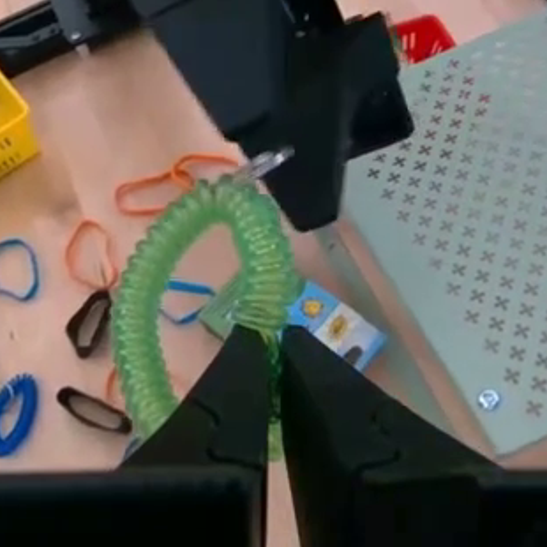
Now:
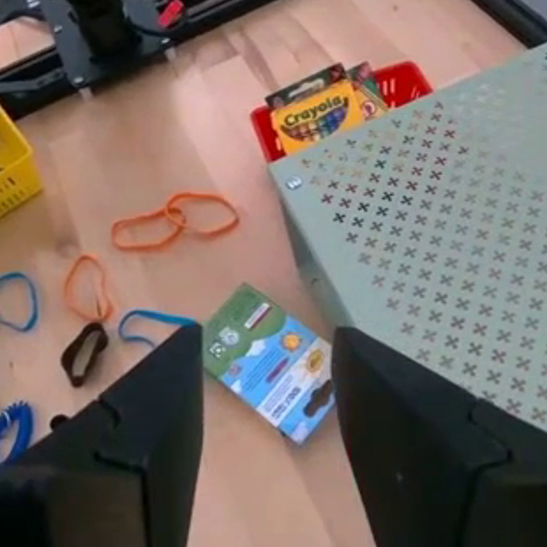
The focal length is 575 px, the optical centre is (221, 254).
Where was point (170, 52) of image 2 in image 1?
hidden
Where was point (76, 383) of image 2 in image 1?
[83, 354]
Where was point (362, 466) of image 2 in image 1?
on the gripper
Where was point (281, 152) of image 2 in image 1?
hidden
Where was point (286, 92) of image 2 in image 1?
hidden
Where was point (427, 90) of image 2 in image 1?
[450, 46]
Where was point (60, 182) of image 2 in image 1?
[58, 144]
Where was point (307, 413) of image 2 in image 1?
hidden
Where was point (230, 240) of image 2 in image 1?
hidden
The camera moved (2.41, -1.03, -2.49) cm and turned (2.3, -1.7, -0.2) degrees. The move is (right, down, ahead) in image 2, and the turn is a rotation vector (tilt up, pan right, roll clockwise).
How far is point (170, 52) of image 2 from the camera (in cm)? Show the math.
In image 1: hidden, so can't triangulate
Depth ~ 65.4 cm
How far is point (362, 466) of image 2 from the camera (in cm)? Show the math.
In image 1: it moves with the camera, so can't triangulate
Depth ~ 9.0 cm
